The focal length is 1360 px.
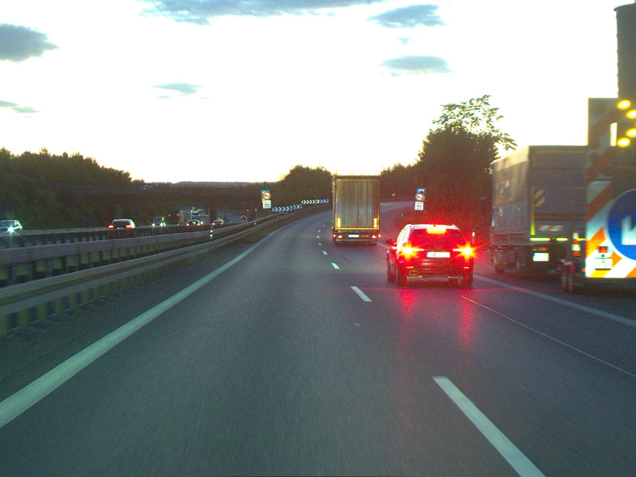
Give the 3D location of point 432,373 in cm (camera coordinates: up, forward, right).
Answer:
(-134, 1366, 115)

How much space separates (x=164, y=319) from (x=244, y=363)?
6.19 meters

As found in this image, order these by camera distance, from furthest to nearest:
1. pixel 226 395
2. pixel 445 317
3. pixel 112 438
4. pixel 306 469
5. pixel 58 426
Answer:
pixel 445 317 → pixel 226 395 → pixel 58 426 → pixel 112 438 → pixel 306 469

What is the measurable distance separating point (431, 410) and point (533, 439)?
5.31 feet

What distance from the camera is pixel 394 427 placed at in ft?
33.2

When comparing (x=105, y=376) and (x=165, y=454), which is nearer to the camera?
(x=165, y=454)

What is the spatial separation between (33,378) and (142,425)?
10.1 feet

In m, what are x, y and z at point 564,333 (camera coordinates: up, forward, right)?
(-1.27, 18.41, 3.33)

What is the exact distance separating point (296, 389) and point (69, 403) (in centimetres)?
212

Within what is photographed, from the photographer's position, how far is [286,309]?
2283cm

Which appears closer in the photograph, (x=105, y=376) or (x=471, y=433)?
(x=471, y=433)

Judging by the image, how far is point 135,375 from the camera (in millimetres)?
13182

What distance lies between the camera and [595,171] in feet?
89.8

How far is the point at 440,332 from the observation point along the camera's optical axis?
18.4 meters

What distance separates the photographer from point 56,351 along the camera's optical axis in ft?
50.6

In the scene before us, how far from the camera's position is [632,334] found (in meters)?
18.4

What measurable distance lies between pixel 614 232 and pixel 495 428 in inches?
703

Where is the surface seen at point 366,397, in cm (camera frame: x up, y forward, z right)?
(-137, 1181, 42)

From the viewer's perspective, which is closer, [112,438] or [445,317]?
[112,438]

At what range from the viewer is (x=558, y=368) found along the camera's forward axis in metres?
14.2

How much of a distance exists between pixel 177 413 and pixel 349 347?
5.60 m

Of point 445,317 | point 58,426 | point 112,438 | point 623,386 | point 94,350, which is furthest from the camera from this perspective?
point 445,317

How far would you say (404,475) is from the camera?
8.23 metres
